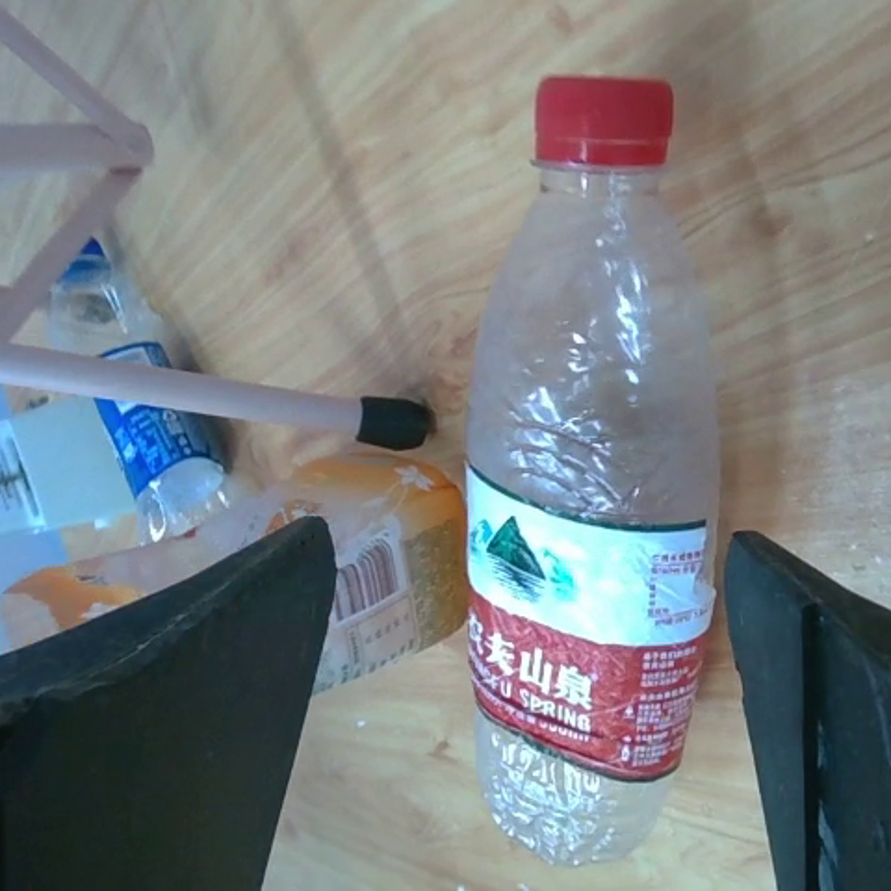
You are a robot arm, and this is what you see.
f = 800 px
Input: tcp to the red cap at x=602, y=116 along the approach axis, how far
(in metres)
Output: ~0.081 metres.
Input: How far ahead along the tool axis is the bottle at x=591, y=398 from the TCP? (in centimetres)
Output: ~4.7 centimetres.
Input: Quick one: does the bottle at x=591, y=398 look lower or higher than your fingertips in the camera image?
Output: Higher.
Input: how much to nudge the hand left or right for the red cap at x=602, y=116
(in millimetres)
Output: Right: 15 millimetres.
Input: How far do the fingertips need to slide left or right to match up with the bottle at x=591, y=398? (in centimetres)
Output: Right: 1.4 centimetres.
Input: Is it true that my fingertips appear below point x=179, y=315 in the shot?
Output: Yes.
